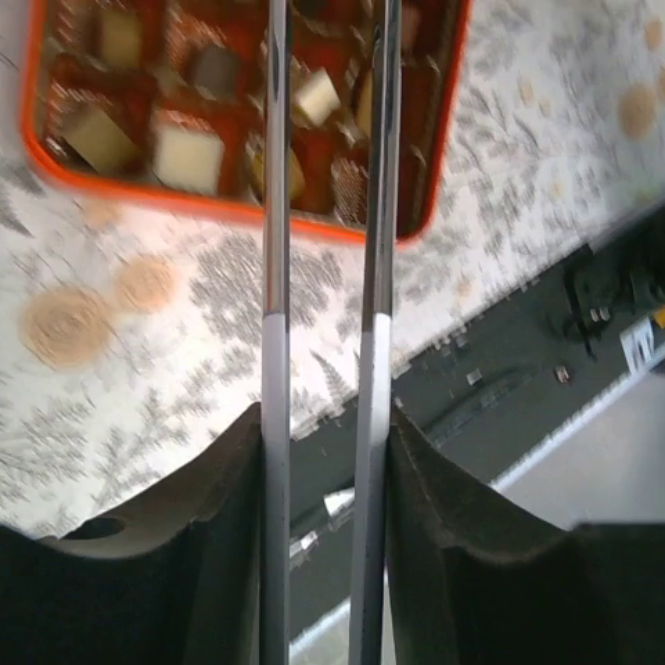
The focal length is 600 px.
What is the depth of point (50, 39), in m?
0.22
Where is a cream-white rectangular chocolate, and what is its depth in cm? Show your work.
Pixel: (187, 160)
Edges: (156, 155), (220, 164)
Size in pixels = sqrt((220 - 156)**2 + (164 - 155)**2) = 65 px
True size ~ 2.9 cm
Depth = focal length * true size / size in pixels = 600 * 2.9 / 65 = 26.8 cm
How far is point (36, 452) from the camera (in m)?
0.28
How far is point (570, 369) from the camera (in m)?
0.44
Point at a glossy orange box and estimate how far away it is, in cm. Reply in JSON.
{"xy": [69, 82], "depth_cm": 24.6}
